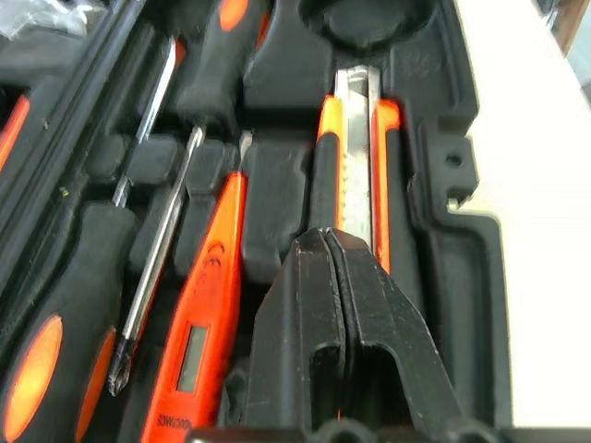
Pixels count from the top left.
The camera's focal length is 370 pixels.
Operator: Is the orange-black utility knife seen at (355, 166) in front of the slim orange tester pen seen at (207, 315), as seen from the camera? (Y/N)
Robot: N
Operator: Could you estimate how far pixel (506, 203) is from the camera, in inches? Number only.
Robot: 5.0
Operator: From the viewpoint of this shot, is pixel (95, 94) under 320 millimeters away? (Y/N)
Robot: Y
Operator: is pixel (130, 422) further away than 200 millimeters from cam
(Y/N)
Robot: N
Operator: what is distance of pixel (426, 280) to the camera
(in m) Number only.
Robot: 0.099
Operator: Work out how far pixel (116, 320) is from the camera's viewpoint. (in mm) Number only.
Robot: 107
